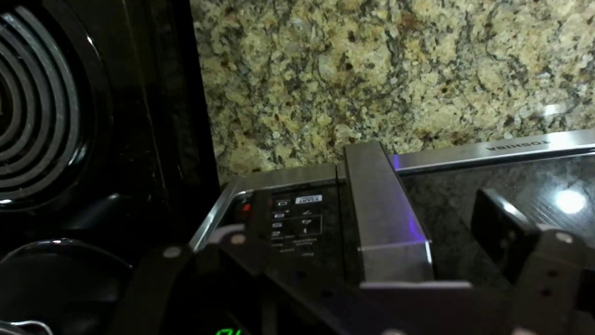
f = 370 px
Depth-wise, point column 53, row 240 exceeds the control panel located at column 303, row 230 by fourteen centimetres.
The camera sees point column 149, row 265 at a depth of ten centimetres.
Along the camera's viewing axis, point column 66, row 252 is thirty-six centimetres out.
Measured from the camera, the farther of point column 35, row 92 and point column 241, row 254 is point column 35, row 92.
